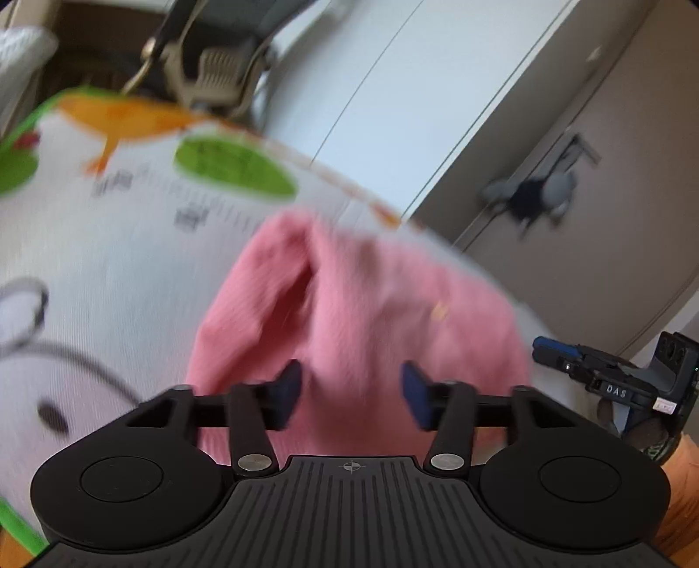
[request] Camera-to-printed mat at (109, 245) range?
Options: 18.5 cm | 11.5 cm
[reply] 18.5 cm
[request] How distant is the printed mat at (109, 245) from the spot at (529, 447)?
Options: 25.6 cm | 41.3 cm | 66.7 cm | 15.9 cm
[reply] 25.6 cm
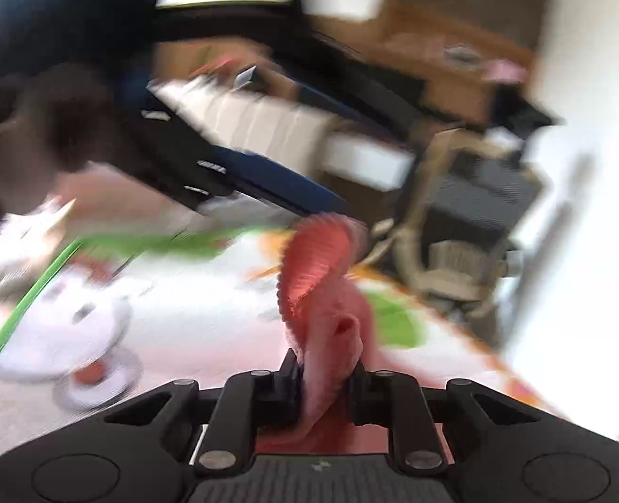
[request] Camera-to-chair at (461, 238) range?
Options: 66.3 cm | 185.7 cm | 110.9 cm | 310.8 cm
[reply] 110.9 cm
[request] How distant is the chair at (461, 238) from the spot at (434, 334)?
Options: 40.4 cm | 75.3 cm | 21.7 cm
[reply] 75.3 cm
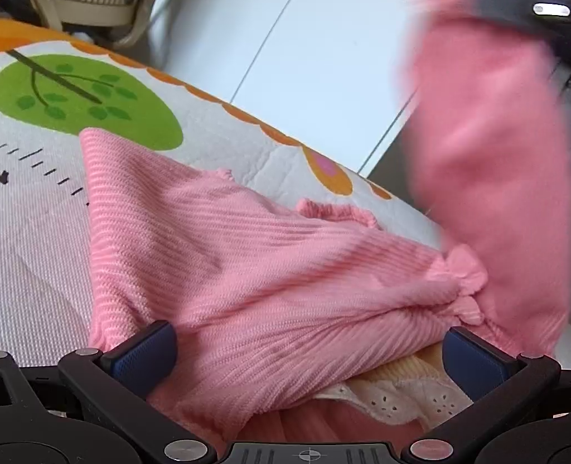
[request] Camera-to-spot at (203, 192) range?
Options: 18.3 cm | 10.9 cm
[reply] 18.3 cm
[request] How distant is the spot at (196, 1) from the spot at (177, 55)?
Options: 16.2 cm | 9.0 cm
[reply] 16.2 cm
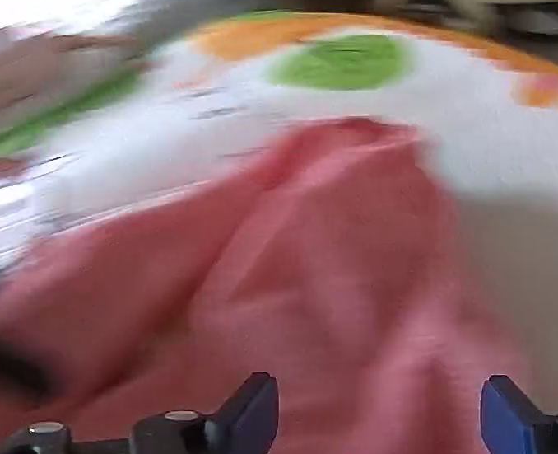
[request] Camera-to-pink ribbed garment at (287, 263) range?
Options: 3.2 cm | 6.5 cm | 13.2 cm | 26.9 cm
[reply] 26.9 cm
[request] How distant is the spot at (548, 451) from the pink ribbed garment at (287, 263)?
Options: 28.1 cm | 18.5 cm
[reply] 18.5 cm
